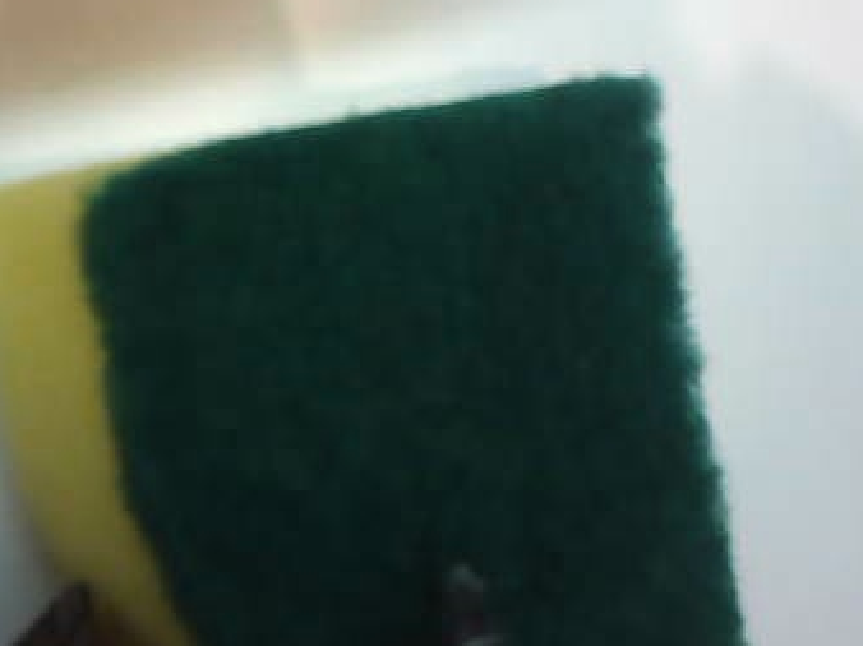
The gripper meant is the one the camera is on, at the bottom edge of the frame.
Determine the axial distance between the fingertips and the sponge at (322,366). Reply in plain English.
Looking down the gripper's axis, the fingertips are behind the sponge at (322,366) by 1.0 cm.

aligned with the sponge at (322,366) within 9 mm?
no

